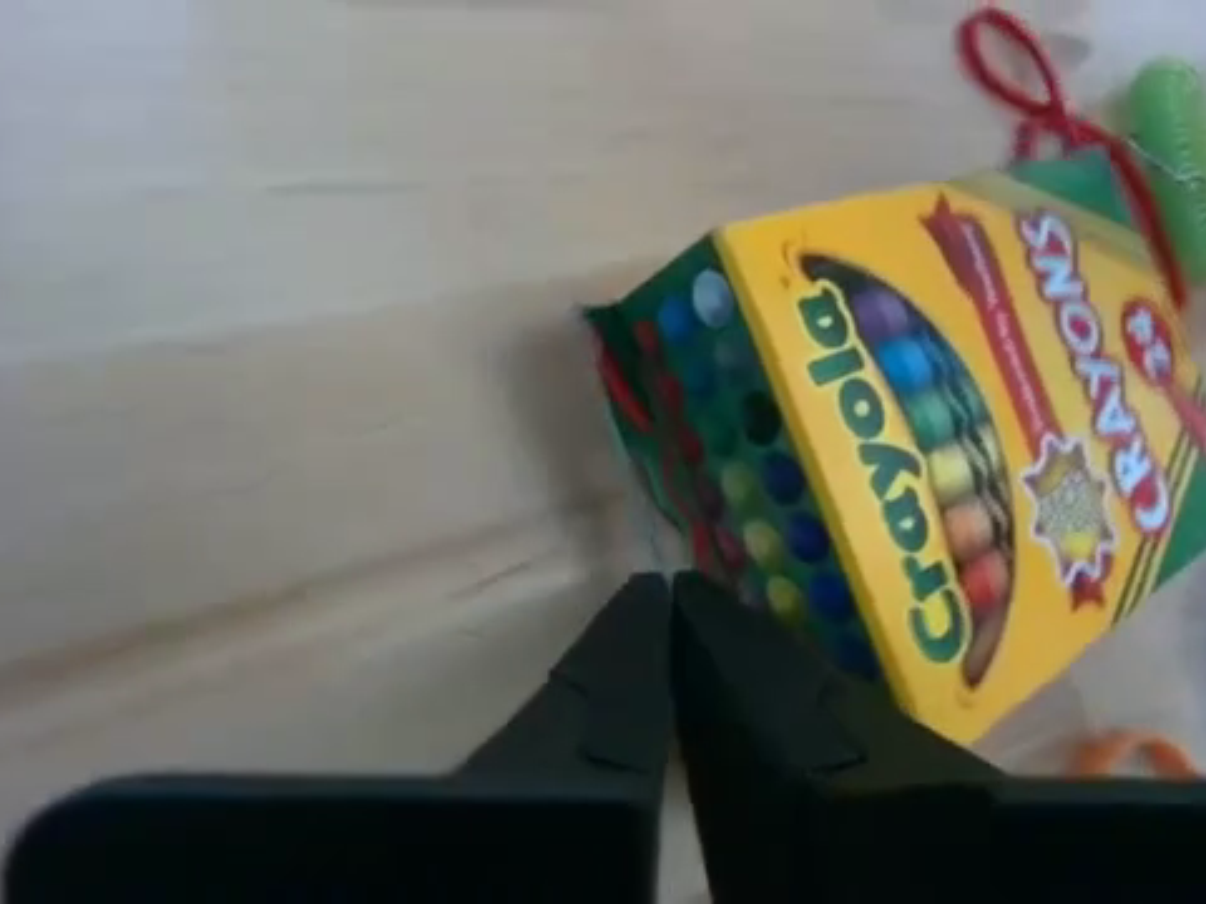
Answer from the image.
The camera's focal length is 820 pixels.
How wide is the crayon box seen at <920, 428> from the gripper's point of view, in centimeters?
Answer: About 7.0 cm across.
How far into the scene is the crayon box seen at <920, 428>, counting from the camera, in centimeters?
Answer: It's about 10.6 cm away.
